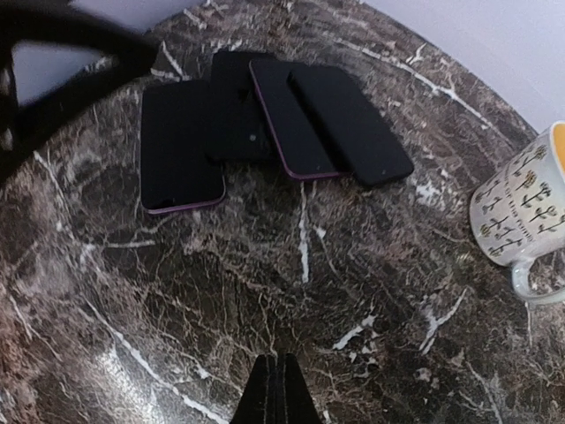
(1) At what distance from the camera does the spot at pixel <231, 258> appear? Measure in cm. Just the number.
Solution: 22.6
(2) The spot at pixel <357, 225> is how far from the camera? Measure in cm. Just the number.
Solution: 24.1
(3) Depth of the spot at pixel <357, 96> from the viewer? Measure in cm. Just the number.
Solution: 28.2
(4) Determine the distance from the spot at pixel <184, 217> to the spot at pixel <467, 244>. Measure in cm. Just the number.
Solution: 25.1
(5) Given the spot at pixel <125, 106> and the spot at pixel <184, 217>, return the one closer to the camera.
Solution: spot at pixel <184, 217>
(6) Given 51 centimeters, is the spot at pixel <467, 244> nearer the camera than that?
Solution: Yes.
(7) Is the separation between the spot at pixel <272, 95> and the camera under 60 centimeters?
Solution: Yes.
